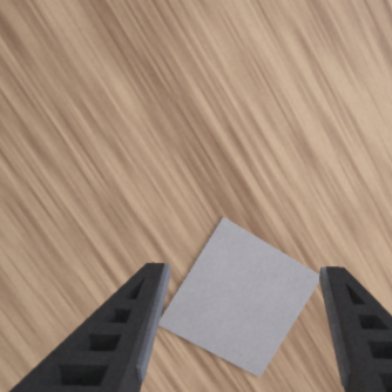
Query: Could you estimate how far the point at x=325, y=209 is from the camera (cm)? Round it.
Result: about 25 centimetres
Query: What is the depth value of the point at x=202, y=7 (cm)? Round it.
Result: about 23 centimetres
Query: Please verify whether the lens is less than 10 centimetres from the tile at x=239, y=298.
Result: nope
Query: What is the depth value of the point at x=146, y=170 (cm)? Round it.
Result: about 23 centimetres
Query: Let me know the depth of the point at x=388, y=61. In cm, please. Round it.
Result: about 24 centimetres
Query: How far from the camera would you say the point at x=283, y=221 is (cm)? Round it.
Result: about 25 centimetres
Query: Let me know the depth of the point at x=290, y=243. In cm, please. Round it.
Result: about 25 centimetres
